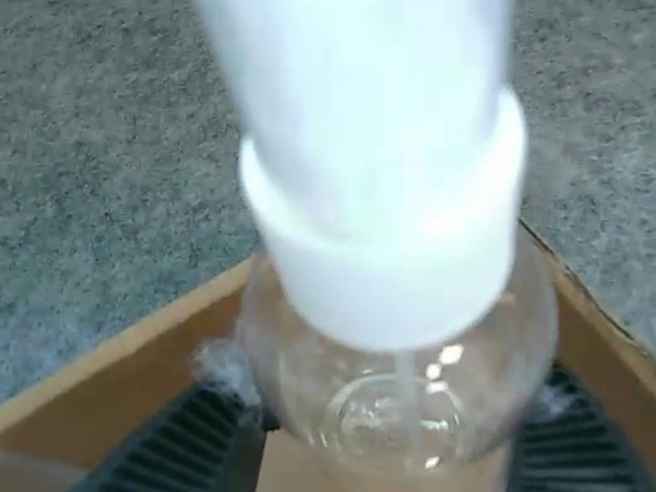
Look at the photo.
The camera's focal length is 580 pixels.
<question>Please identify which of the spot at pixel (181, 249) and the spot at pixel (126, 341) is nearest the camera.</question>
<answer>spot at pixel (126, 341)</answer>
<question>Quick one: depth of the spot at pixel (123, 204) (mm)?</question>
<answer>196</answer>
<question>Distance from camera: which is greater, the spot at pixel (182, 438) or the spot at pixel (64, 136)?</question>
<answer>spot at pixel (64, 136)</answer>
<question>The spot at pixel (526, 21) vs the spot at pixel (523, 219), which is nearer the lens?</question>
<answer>spot at pixel (523, 219)</answer>
